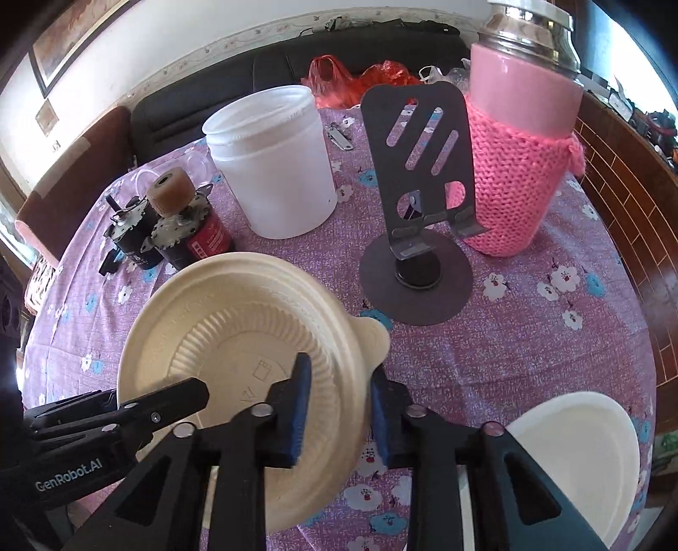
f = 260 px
What's nearer the camera in this picture, the spot at (489,140) or the spot at (456,371)?
A. the spot at (489,140)
B. the spot at (456,371)
A. the spot at (489,140)
Report the depth value at the spot at (406,249).
A. 5.0 inches
B. 2.8 inches
A. 5.0 inches
The spot at (456,371) from the spot at (489,140), distance?
A. 10.9 inches
B. 5.1 inches
B. 5.1 inches
